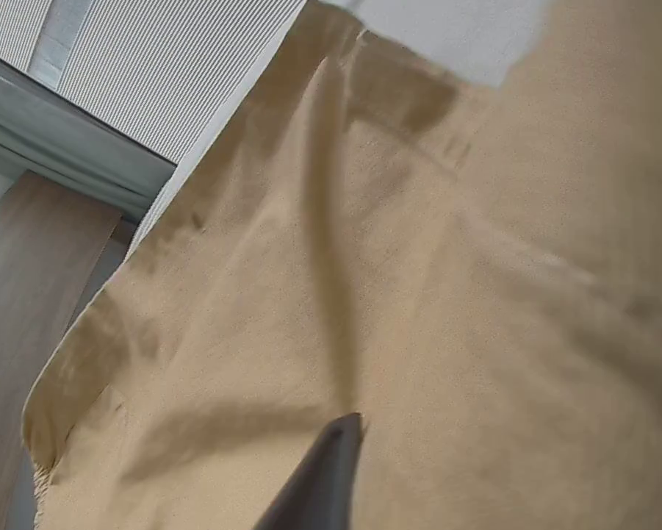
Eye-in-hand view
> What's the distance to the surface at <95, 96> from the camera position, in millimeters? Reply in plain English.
The distance from the camera to the surface at <95, 96> is 1097 millimeters.
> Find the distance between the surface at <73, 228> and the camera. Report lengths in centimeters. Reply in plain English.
The surface at <73, 228> is at a depth of 114.5 centimeters.
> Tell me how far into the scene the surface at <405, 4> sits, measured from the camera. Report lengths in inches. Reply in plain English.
The distance between the lens and the surface at <405, 4> is 7.5 inches.
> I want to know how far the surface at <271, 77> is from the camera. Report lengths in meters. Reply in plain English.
The surface at <271, 77> has a depth from the camera of 0.169 meters.
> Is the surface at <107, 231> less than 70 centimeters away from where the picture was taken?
No
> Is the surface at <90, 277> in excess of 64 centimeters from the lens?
Yes
